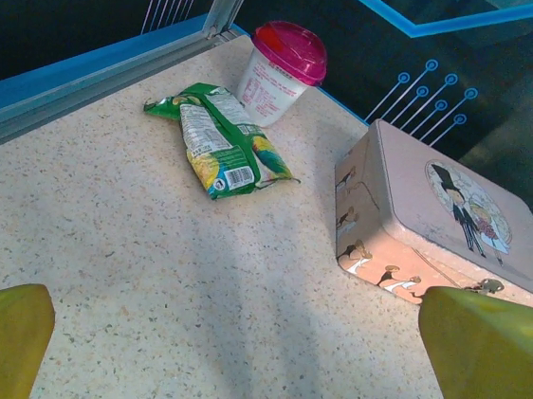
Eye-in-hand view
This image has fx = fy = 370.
[request] Which has less clearance from the photo's bottom edge, the green snack packet @ (234, 161) or the pink-lidded cup?
[reply] the green snack packet
[request] If the pink-lidded cup were removed, would the number of items to the left of the gripper, from the camera's view, go down?
[reply] no
